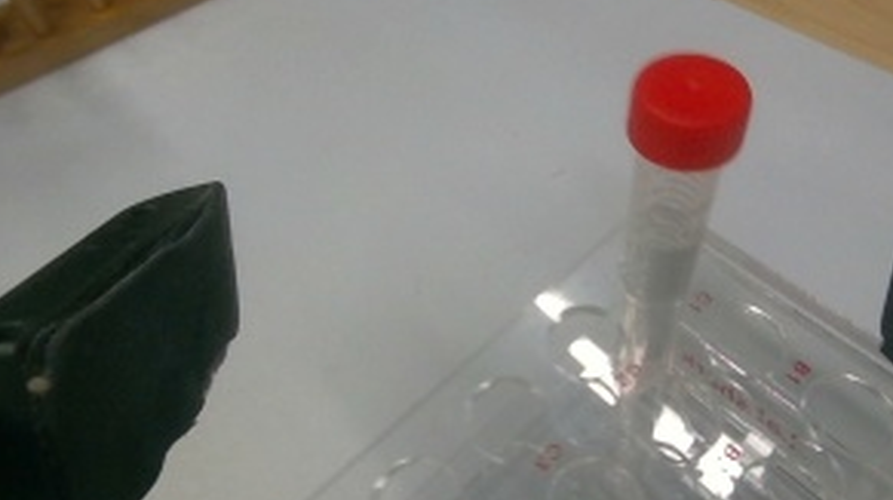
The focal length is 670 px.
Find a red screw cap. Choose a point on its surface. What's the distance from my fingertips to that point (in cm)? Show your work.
Where the fingertips would meet: at (542, 210), depth ≈ 11.2 cm
Red screw cap: at (691, 96), depth ≈ 11.4 cm
Forward = object depth - fingertip depth = 11.4 - 11.2 = 0.2 cm
Right of the fingertips ≈ 2.6 cm
Down from the fingertips ≈ -1.9 cm
Distance = √(forward² + right² + down²) = √(0.2² + 2.6² + (-1.9)²) = 3.2 cm
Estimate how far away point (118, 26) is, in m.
0.369
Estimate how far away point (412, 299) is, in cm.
24.1
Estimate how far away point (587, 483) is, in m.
0.189
